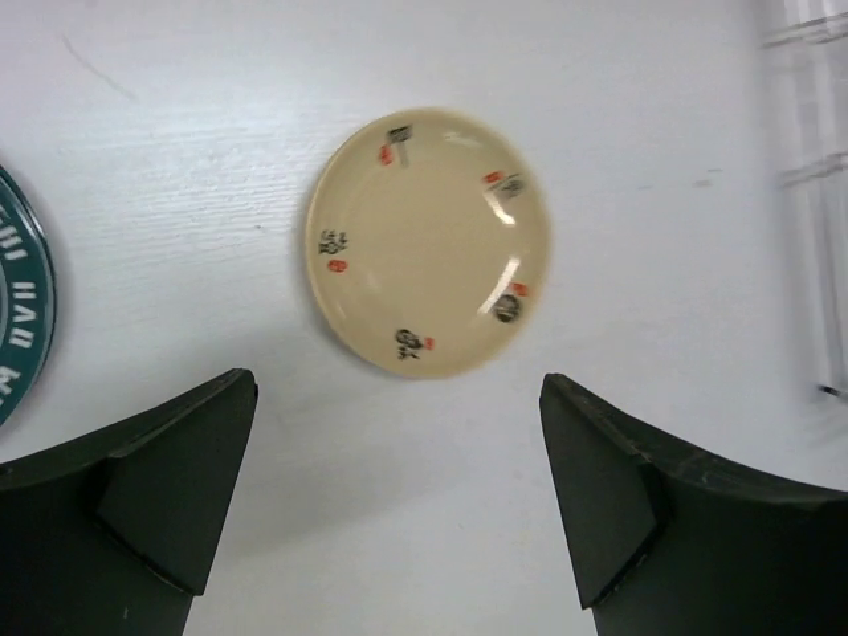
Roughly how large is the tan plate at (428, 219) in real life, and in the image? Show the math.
True size ~ 15.2 cm
Opposite edges: (427, 109), (427, 376)
Size in the image = 376 - 109 = 267 px
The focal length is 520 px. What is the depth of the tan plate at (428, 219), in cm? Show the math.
Depth = focal length * true size / size in the image = 520 * 15.2 / 267 = 29.6 cm
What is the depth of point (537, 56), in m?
0.328
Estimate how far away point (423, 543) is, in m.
0.338
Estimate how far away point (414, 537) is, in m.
0.335
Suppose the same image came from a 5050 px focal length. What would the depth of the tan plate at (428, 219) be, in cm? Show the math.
Depth = focal length * true size / size in the image = 5050 * 15.2 / 267 = 287.5 cm
